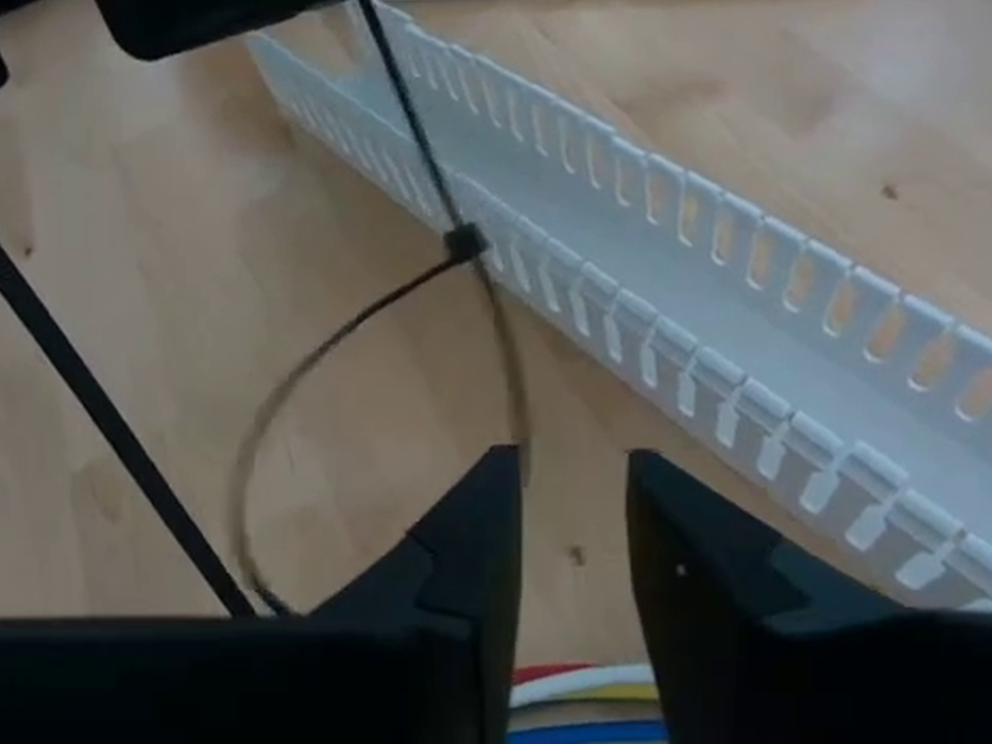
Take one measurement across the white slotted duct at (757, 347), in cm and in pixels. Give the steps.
True size: about 6.8 cm
Opposite edges: (705, 441), (817, 242)
Size in the image = sqrt((817 - 705)^2 + (441 - 242)^2) = 228 px
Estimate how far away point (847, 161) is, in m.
0.27
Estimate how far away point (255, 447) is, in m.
0.25
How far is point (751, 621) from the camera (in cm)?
6.0
